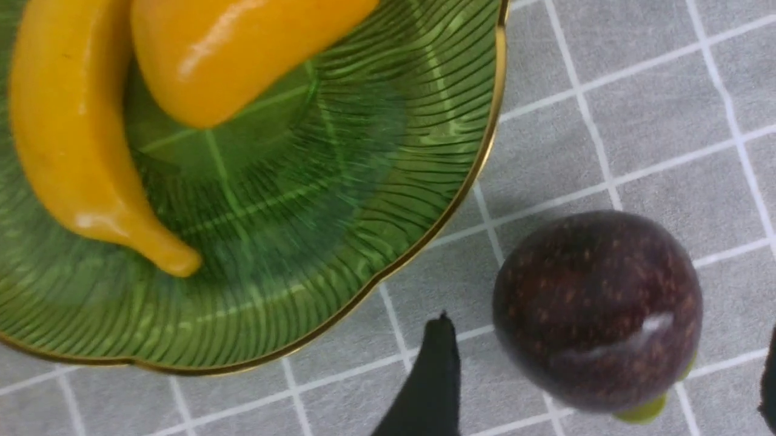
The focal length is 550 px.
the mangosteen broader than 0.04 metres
yes
